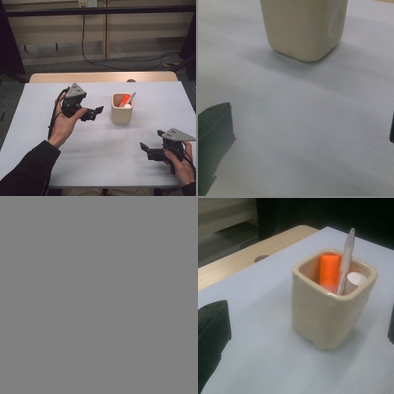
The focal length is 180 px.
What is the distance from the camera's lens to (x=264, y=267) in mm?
391

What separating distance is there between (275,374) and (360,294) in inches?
5.61

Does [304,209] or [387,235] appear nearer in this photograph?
[387,235]

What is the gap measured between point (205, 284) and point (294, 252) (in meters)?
0.218

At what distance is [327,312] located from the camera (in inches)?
7.51

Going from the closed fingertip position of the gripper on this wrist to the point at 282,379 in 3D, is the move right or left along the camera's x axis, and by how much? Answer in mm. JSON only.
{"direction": "left", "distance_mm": 24}

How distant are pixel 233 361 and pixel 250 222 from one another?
220.4 centimetres

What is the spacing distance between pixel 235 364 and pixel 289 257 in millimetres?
272

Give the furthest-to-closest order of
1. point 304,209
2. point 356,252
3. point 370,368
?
point 304,209, point 356,252, point 370,368

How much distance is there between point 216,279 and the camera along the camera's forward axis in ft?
1.265

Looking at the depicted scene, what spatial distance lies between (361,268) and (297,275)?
0.084 m

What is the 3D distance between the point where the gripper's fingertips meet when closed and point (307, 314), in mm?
105

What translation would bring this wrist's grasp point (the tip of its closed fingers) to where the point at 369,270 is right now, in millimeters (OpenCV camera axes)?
(80, -38, 99)

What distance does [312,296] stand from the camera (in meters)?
0.194

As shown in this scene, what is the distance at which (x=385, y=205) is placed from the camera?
0.633 metres

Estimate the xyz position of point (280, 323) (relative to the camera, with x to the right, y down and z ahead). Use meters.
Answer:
(-0.024, 0.044, 0.282)

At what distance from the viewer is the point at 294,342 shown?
0.258 metres

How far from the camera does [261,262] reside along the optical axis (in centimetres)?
40.3

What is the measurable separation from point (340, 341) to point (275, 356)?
0.300ft

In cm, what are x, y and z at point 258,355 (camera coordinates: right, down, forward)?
(-5.1, 8.1, 24.1)

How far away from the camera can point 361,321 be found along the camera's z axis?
292mm

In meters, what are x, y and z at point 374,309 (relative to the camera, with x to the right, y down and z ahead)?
(0.138, 0.024, 0.314)

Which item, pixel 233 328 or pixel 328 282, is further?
pixel 233 328

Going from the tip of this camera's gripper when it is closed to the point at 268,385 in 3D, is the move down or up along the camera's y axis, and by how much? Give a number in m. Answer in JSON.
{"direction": "down", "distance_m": 0.101}

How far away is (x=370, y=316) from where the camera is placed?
30.1 centimetres

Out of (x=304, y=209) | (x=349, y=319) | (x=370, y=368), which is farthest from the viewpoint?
(x=304, y=209)

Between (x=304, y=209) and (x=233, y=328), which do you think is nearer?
(x=233, y=328)
